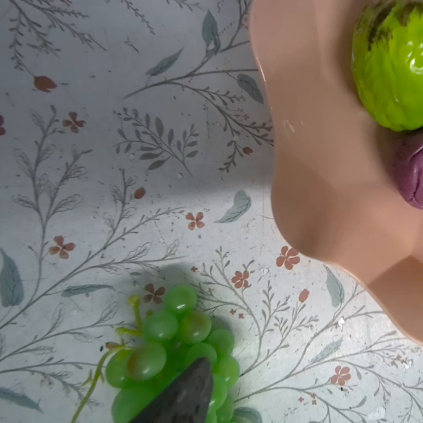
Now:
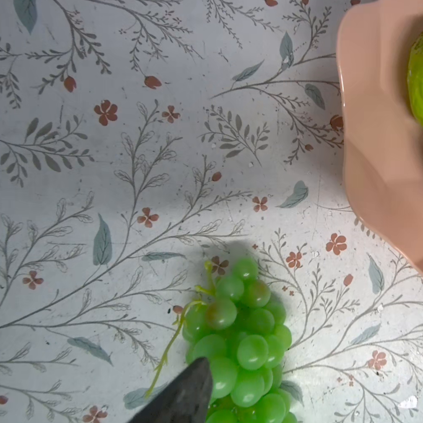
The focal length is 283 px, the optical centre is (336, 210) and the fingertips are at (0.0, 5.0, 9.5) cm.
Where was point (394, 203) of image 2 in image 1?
[345, 213]
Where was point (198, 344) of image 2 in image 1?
[124, 395]
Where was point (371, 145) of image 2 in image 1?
[312, 148]
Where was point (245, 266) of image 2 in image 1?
[180, 297]
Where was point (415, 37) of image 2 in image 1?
[359, 13]
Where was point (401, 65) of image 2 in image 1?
[345, 47]
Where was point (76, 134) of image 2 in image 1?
out of view
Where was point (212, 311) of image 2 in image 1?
[135, 359]
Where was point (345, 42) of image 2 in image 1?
[260, 28]
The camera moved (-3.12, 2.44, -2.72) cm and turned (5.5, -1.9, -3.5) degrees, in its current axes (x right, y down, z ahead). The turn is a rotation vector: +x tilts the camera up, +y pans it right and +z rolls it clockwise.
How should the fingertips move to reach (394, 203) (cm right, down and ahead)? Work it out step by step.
In image 1: (345, 213)
Lens distortion: small
With the camera's turn undone = (345, 213) rotated by (-5.5, 1.9, 3.5) degrees = (353, 241)
Parallax in x = 353 - 394 = -41 px
Pixels from centre = 353 - 336 = 17 px
Depth = (focal length * move right - pixels from centre * move ahead) / parallax = (283 * (-3.12) - 17 * (-2.72)) / (-41) = (-882.96 - (-46.24)) / (-41) = -836.72 / (-41) = 20.4 cm
Right of the camera = (x - centre x) * depth / focal length = (394 - 336) * 20.4 / 283 = 4.2 cm
Down from the camera = (y - centre y) * depth / focal length = (203 - 210) * 20.4 / 283 = -0.5 cm
Offset = (right, down, depth) - fingertips = (4.2, -0.5, 20.4) - (0.0, 5.0, 9.5) = (4.2, -5.5, 10.9) cm
Would closing now pinch that exact spot? no
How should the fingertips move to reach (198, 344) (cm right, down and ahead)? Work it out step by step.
In image 1: (124, 395)
Lens distortion: small
With the camera's turn undone = (124, 395) rotated by (-5.5, 1.9, 3.5) degrees = (113, 417)
Parallax in x = 113 - 198 = -85 px
Pixels from centre = 113 - 336 = -223 px
Depth = (focal length * move right - pixels from centre * move ahead) / parallax = (283 * (-3.12) - (-223) * (-2.72)) / (-85) = (-882.96 - 606.56) / (-85) = -1489.52 / (-85) = 17.5 cm
Right of the camera ≈ -8.5 cm
Down from the camera ≈ 7.8 cm
Offset = (right, down, depth) - fingertips = (-8.5, 7.8, 17.5) - (0.0, 5.0, 9.5) = (-8.5, 2.8, 8.0) cm
Would closing now pinch that exact spot? no
